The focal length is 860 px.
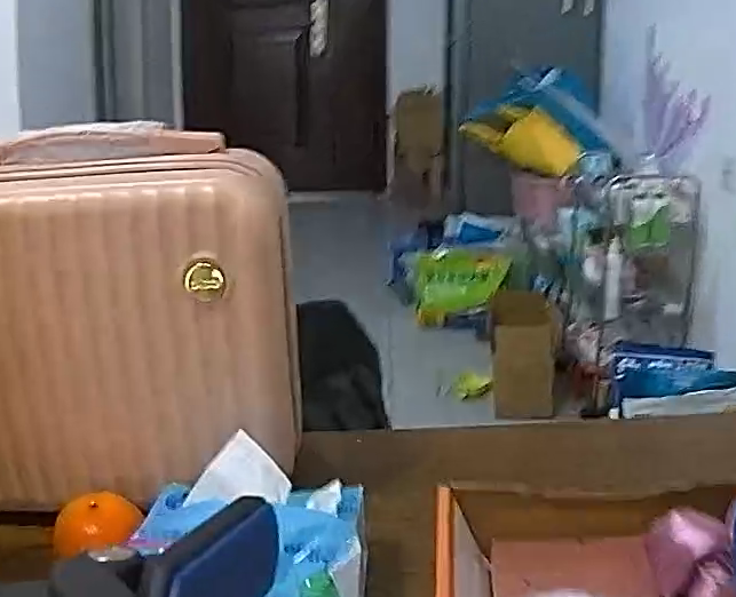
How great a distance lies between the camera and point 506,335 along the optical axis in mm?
2256

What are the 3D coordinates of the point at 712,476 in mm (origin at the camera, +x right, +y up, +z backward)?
(260, -138, -607)

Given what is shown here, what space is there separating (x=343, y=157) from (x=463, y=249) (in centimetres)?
204.5

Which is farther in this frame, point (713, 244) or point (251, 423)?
point (713, 244)

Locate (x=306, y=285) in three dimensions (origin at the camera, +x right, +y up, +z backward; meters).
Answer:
(-0.251, 0.053, -3.465)

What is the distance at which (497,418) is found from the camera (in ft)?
7.77

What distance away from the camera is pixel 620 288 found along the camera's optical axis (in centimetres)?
218.3

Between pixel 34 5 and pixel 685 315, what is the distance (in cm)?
229.6

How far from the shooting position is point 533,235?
2.82m

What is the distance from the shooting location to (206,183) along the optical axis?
0.51 m

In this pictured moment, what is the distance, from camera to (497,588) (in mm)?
455

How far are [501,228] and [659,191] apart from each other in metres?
0.95

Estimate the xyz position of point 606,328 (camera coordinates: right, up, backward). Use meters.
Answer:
(0.628, -0.081, -2.207)

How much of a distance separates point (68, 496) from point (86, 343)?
11.8 centimetres

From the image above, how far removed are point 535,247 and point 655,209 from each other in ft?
2.60

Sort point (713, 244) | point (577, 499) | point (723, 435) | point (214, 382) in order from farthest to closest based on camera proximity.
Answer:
point (713, 244) → point (723, 435) → point (214, 382) → point (577, 499)

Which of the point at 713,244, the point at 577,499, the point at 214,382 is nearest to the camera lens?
the point at 577,499

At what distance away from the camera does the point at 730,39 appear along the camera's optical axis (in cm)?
183.6

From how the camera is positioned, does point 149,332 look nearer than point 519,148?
Yes

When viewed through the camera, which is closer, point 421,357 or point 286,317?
point 286,317

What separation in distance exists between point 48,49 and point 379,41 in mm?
2244

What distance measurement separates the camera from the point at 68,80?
303.7cm

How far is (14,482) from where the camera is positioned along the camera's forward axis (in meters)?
0.56
